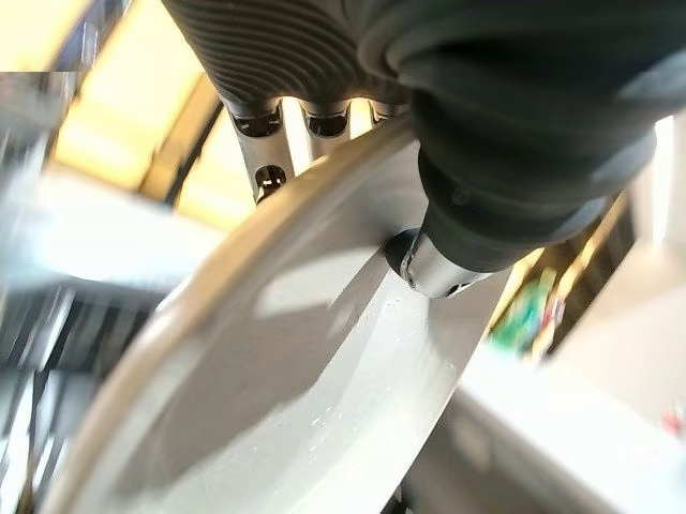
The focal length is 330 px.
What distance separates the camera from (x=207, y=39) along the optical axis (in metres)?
0.07

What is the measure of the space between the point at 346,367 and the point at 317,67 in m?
0.13

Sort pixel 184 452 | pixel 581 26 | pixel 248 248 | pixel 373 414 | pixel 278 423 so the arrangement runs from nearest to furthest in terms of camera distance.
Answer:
pixel 581 26, pixel 248 248, pixel 184 452, pixel 278 423, pixel 373 414

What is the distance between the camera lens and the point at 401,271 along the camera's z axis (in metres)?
0.13

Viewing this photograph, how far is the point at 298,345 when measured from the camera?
0.13m

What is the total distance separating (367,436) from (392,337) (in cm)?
7.3

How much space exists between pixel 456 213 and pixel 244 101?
6.7 cm

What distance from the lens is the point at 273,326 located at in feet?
0.36

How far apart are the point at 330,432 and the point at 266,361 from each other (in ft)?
0.29

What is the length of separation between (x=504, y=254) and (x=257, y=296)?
65mm

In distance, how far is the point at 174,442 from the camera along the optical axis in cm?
9.9

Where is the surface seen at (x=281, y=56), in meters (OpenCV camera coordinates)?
(-0.015, -0.049, 0.074)

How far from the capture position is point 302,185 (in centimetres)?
7.1

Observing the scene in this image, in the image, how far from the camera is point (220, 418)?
113 mm

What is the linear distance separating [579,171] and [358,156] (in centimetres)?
4.2

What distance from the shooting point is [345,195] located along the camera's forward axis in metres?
0.07

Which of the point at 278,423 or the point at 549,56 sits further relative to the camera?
the point at 278,423

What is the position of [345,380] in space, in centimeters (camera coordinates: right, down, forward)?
(-0.3, 5.4, 17.4)

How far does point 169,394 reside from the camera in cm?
6.4

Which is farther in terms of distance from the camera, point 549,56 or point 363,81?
point 363,81

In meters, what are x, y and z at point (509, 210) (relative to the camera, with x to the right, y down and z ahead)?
(0.031, -0.013, 0.066)

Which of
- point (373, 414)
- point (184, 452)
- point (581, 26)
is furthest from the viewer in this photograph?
point (373, 414)

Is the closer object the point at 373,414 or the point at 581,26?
the point at 581,26
